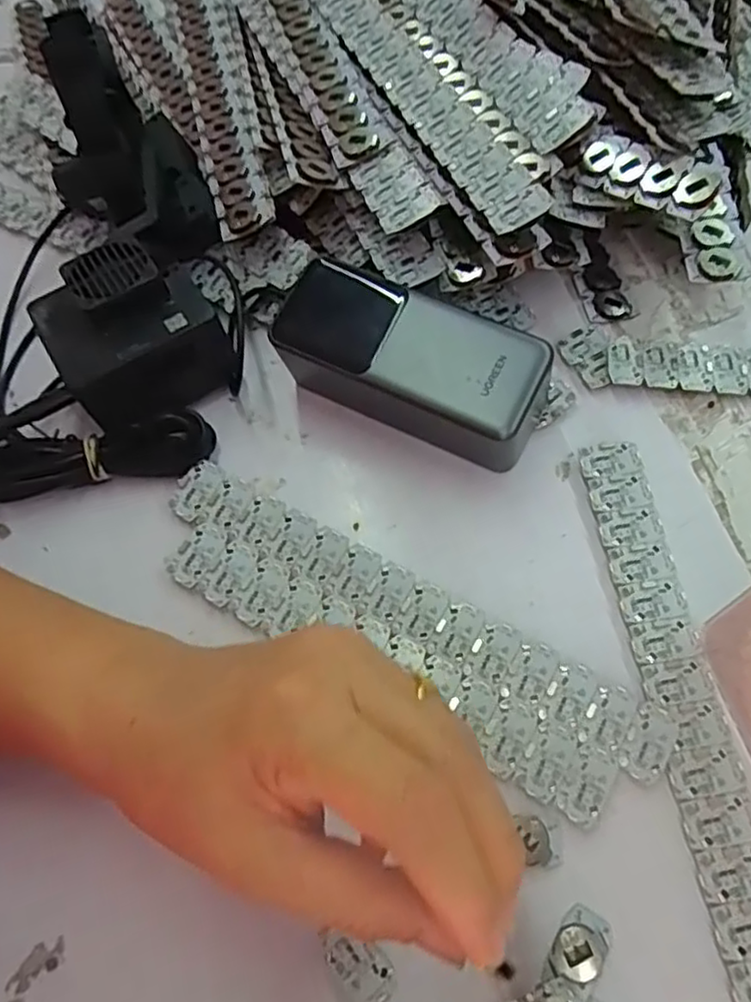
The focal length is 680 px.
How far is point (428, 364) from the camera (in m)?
0.304
